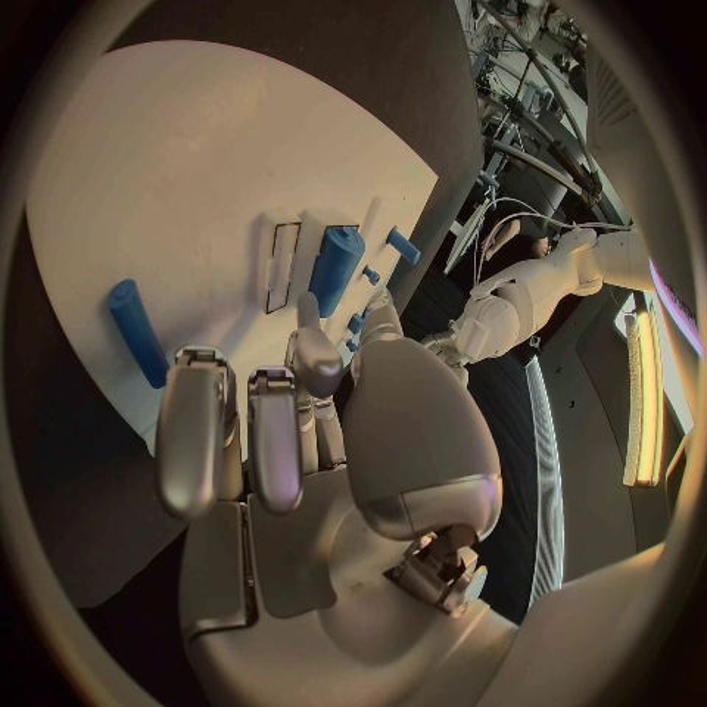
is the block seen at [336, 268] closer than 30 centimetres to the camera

yes

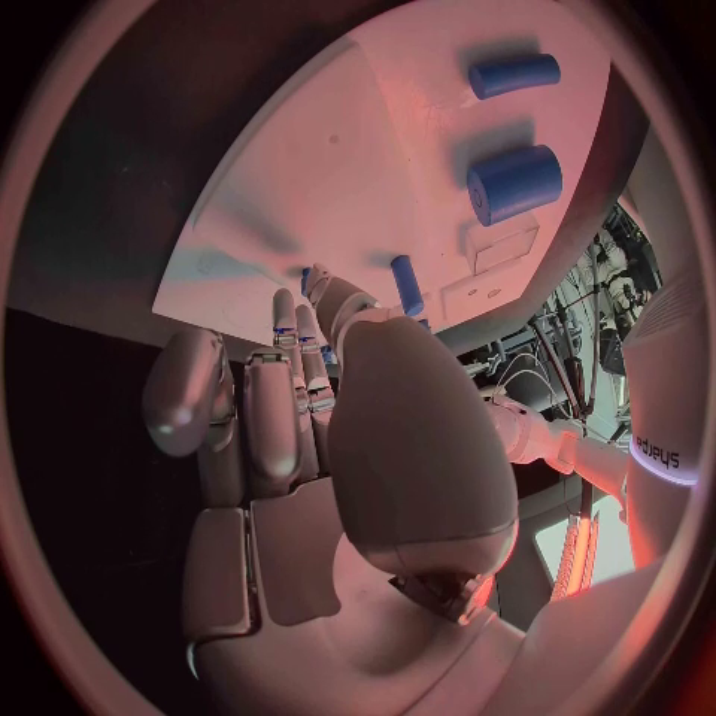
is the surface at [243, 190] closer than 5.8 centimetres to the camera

no

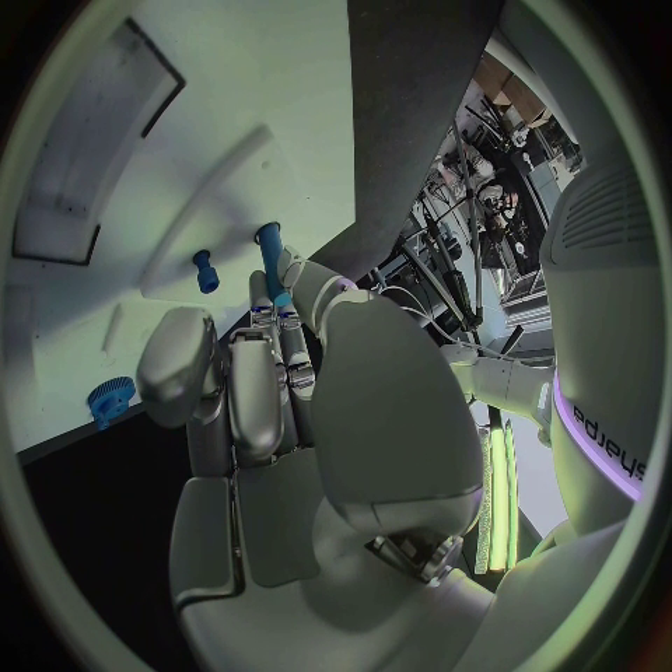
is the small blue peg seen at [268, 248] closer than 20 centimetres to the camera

yes

